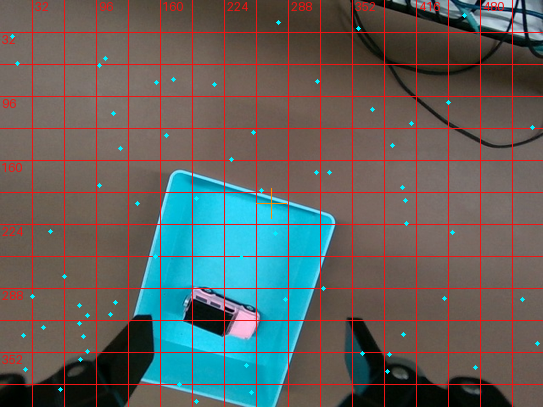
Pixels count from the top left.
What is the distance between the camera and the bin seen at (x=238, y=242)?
562mm
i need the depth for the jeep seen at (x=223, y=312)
518mm
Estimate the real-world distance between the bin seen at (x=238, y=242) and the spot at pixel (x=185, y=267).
102mm
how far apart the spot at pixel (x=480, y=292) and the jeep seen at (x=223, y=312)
460mm
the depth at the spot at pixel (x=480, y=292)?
589mm
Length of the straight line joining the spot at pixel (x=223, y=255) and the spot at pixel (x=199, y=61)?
323mm
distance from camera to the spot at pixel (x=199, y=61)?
529mm
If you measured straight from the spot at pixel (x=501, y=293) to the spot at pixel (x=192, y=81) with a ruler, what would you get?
659mm
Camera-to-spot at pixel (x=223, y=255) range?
564mm
